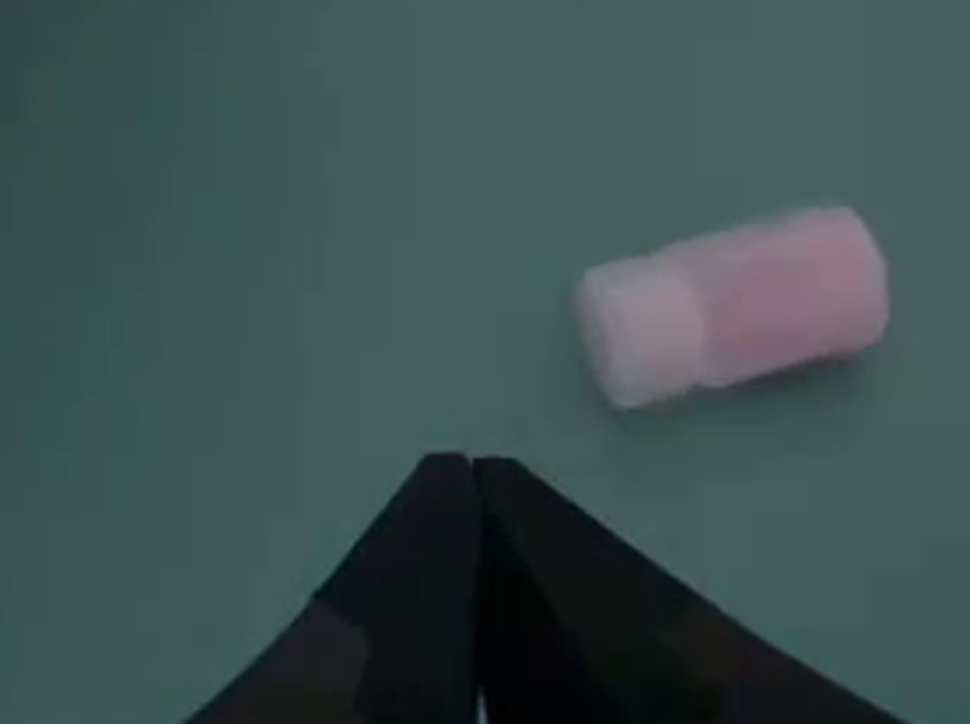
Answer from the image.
Input: Set the gripper width for the white cap at (646, 334): how wide is it?
Output: 1.0 inches
Input: What depth would a depth sensor at the camera report for the white cap at (646, 334)?
Output: 9.5 inches
